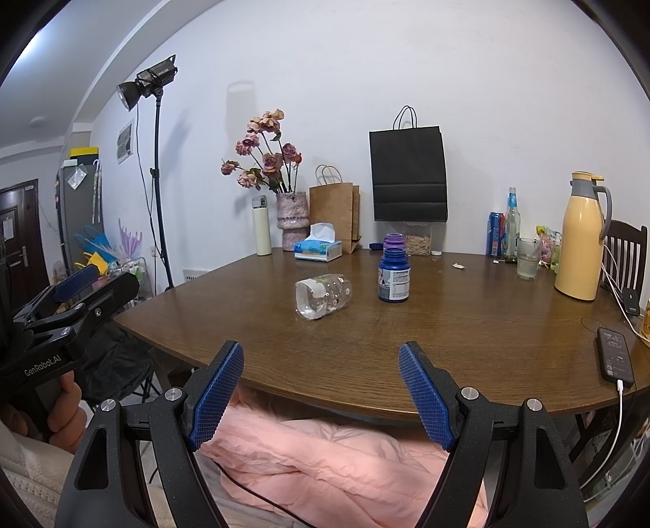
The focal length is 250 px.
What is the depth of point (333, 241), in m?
0.826
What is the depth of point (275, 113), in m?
0.675
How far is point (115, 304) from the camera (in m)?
0.113
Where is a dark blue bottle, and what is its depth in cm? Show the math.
Pixel: (394, 275)
Edge pixels: (393, 301), (395, 248)
Span in pixels = sqrt((395 - 393)**2 + (301 - 248)**2) = 53 px
True span ~ 10.2 cm
Depth = focal length * true span / span in pixels = 250 * 10.2 / 53 = 48.1 cm
